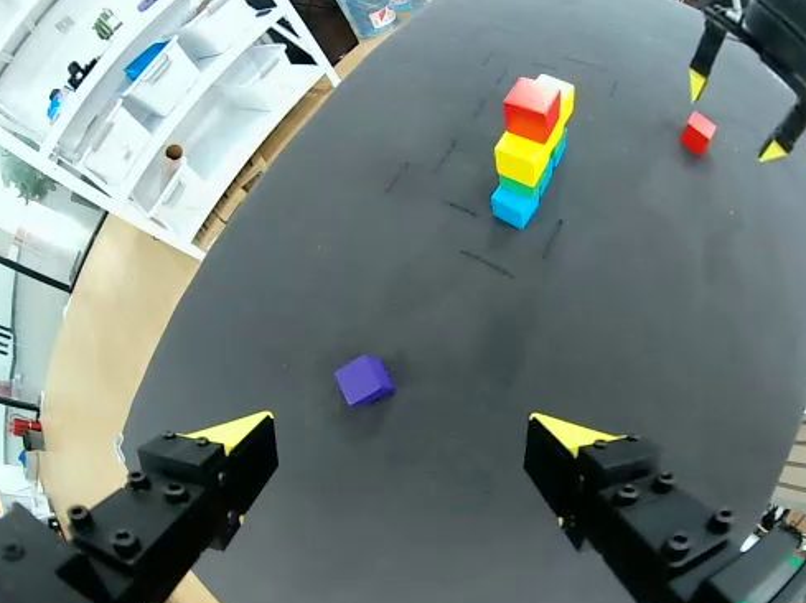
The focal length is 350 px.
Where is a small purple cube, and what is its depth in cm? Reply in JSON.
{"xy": [363, 379], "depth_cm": 25.5}
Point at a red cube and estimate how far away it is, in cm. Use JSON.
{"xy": [533, 102], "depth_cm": 18.0}
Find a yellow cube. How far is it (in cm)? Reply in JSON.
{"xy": [521, 160], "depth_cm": 20.6}
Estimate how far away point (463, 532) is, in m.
0.222
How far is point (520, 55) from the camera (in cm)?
34.8
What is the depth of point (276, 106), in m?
1.423
